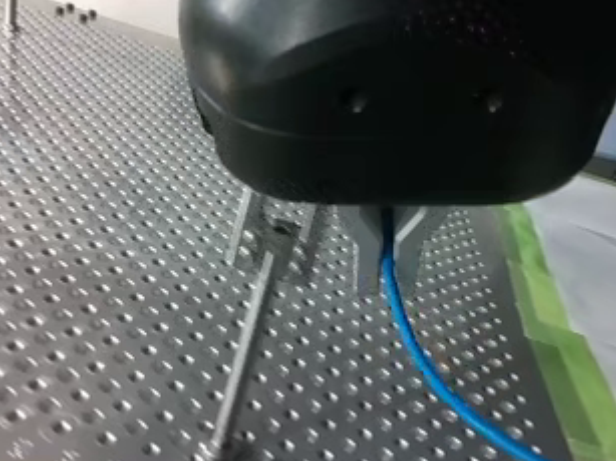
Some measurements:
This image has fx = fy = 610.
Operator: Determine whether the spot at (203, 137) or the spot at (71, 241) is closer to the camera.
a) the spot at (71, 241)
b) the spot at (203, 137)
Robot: a)
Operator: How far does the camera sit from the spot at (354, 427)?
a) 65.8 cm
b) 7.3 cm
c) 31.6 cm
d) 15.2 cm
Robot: c)
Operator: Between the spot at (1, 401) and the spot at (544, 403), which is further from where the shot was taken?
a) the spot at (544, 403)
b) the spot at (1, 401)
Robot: a)
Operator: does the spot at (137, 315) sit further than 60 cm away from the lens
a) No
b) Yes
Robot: a)
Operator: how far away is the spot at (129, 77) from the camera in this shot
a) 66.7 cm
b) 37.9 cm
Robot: a)
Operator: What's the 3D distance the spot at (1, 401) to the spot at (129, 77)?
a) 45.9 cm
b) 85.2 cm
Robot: a)
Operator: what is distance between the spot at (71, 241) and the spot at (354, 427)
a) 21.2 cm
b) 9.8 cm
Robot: a)
